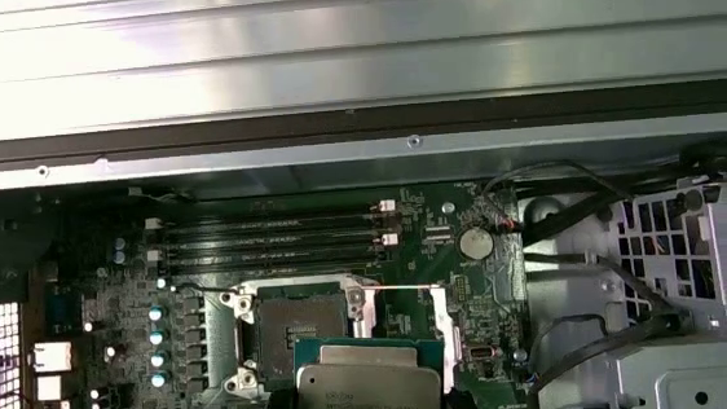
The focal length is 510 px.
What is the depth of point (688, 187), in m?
0.259
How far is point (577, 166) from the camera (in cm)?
29.5
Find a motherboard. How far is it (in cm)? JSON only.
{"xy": [194, 297], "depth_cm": 32.6}
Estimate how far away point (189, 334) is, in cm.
32.3
